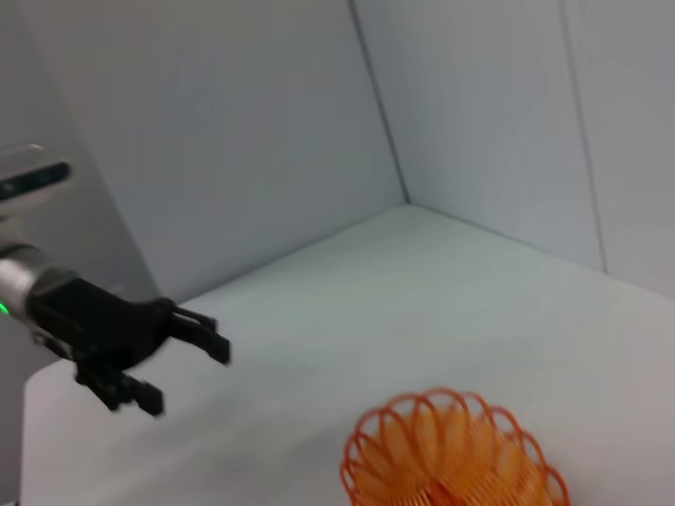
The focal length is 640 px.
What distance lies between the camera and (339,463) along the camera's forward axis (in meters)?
0.517

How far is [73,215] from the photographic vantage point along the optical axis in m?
1.107

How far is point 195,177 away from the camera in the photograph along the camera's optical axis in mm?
866

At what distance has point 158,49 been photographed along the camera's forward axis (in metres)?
0.807

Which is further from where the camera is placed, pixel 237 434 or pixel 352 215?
pixel 352 215

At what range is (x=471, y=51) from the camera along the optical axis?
681mm

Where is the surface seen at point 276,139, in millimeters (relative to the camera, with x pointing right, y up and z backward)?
(-94, 161, -891)

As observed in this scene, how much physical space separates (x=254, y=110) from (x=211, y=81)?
0.067 metres

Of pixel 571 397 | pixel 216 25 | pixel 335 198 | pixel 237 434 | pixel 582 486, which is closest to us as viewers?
pixel 582 486

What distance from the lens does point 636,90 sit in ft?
1.670

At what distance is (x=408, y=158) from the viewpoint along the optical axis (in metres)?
0.933

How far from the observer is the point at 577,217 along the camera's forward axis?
2.121ft

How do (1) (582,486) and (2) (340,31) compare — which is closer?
(1) (582,486)

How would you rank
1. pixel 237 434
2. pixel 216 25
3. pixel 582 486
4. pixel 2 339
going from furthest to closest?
pixel 2 339
pixel 216 25
pixel 237 434
pixel 582 486

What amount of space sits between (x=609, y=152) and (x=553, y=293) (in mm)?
152

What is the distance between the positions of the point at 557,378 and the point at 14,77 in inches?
33.90

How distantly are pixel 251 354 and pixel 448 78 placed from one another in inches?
15.37

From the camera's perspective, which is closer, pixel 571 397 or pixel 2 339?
pixel 571 397

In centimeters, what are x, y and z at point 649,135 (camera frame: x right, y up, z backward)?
(24.5, 9.6, -51.8)

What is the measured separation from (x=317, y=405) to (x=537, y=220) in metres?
0.320

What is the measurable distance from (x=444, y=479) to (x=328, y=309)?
0.322 m

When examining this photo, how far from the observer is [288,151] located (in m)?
0.901

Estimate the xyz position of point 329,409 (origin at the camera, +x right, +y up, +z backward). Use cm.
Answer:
(-1.3, -14.1, -58.2)
